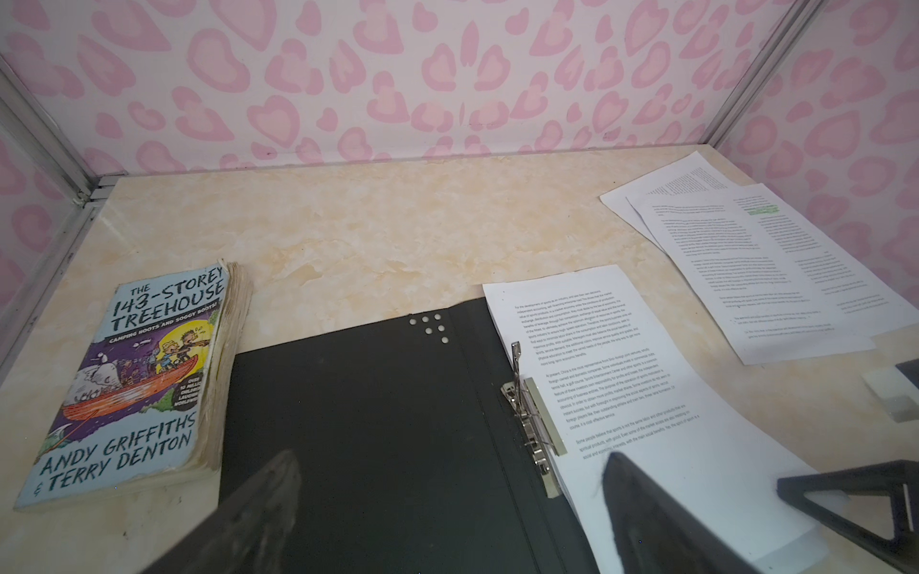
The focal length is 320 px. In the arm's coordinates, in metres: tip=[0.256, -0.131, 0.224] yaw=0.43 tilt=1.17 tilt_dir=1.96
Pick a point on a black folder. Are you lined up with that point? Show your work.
Black folder: pixel (422, 493)
Spot straight below the gripper: (418, 538)
Error right in the picture ~ 0.002 m
Error up in the picture ~ 0.030 m
Picture right, in the arm's axes = (cos(yaw), sin(yaw)) = (cos(0.43), sin(0.43)) = (0.909, 0.417)
Picture up, in the arm's axes = (-sin(yaw), cos(yaw)) = (-0.417, 0.909)
Move = error right * picture right + error up * picture up = 0.002 * (0.909, 0.417) + 0.030 * (-0.417, 0.909) = (-0.011, 0.028) m
Target = tip + move = (0.256, -0.131) + (-0.011, 0.028) = (0.245, -0.103) m
Length of the move = sqrt((-0.011)**2 + 0.028**2) = 0.030 m
Lined up (within 0.02 m)? 0.030 >= 0.02, so no
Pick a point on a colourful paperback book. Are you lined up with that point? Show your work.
Colourful paperback book: pixel (139, 419)
Spot straight below the gripper: (418, 538)
Error right in the picture ~ -0.234 m
Error up in the picture ~ 0.072 m
Picture right, in the arm's axes = (cos(yaw), sin(yaw)) = (cos(0.43), sin(0.43)) = (0.909, 0.417)
Picture up, in the arm's axes = (-sin(yaw), cos(yaw)) = (-0.417, 0.909)
Move = error right * picture right + error up * picture up = -0.234 * (0.909, 0.417) + 0.072 * (-0.417, 0.909) = (-0.243, -0.032) m
Target = tip + move = (0.256, -0.131) + (-0.243, -0.032) = (0.013, -0.163) m
Length of the move = sqrt((-0.243)**2 + (-0.032)**2) = 0.245 m
Lined up (within 0.02 m)? 0.245 >= 0.02, so no
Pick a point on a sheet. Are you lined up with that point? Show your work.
Sheet: pixel (627, 397)
Spot straight below the gripper: (418, 538)
Error right in the picture ~ 0.215 m
Error up in the picture ~ 0.113 m
Picture right, in the arm's axes = (cos(yaw), sin(yaw)) = (cos(0.43), sin(0.43)) = (0.909, 0.417)
Picture up, in the arm's axes = (-sin(yaw), cos(yaw)) = (-0.417, 0.909)
Move = error right * picture right + error up * picture up = 0.215 * (0.909, 0.417) + 0.113 * (-0.417, 0.909) = (0.148, 0.192) m
Target = tip + move = (0.256, -0.131) + (0.148, 0.192) = (0.404, 0.061) m
Length of the move = sqrt(0.148**2 + 0.192**2) = 0.242 m
Lined up (within 0.02 m)? 0.242 >= 0.02, so no
